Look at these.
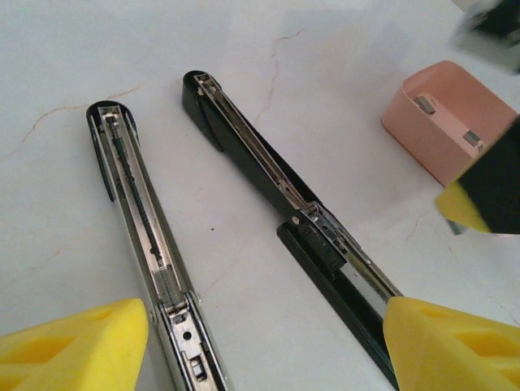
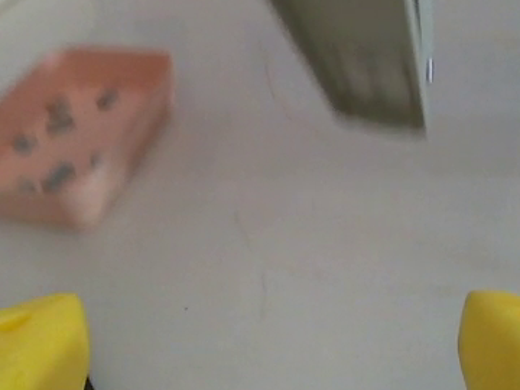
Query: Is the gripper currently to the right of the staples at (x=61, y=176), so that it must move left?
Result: Yes
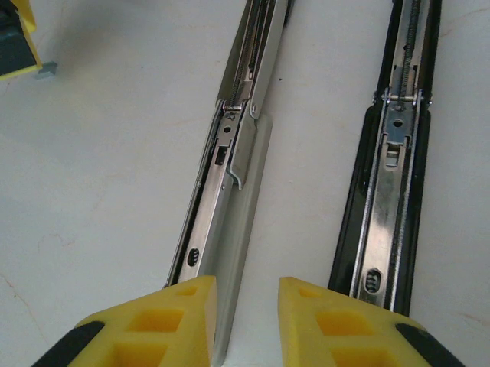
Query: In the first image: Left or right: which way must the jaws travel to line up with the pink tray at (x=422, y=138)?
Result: Right
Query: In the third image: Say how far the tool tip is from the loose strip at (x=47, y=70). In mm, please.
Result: 315mm
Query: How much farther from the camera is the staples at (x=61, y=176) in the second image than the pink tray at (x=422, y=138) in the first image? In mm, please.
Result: 151mm
